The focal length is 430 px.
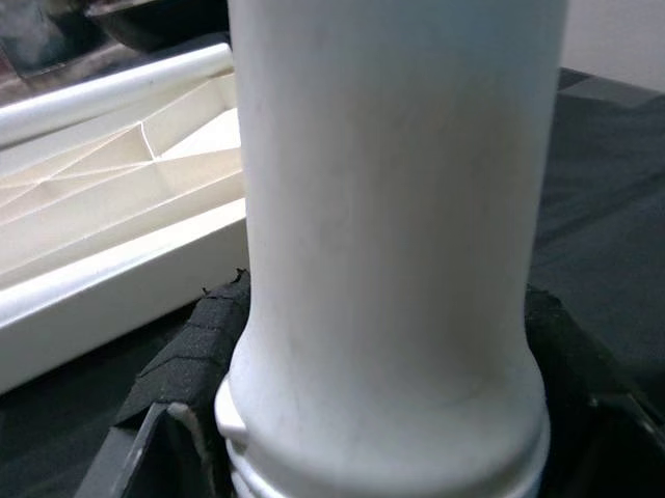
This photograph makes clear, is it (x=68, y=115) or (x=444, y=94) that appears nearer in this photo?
(x=444, y=94)

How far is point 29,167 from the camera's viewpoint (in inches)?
14.14

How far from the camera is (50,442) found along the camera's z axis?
0.518 ft

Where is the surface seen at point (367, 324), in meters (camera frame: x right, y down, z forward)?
(0.004, 0.010, 0.056)

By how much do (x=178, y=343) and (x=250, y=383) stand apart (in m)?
0.018

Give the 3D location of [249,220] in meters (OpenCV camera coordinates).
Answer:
(-0.013, -0.004, 0.063)

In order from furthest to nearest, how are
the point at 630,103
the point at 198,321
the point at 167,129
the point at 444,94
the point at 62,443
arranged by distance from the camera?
1. the point at 167,129
2. the point at 630,103
3. the point at 62,443
4. the point at 198,321
5. the point at 444,94

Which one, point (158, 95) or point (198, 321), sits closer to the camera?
point (198, 321)

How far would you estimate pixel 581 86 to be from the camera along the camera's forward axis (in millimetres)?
287

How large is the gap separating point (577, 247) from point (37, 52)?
43.22 inches

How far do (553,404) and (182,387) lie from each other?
0.187 ft

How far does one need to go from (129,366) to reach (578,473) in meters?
0.171

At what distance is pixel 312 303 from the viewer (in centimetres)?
5.7

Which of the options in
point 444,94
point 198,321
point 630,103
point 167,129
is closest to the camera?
point 444,94

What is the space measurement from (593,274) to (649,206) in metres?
0.050

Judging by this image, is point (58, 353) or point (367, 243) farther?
point (58, 353)

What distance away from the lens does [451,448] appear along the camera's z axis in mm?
55

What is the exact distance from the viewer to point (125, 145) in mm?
337

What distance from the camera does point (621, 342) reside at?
0.447ft

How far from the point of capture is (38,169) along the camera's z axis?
34.9cm

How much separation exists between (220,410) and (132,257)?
0.138 m

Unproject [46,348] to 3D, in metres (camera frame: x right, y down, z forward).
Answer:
(-0.120, 0.041, 0.172)

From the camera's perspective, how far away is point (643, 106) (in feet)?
0.810
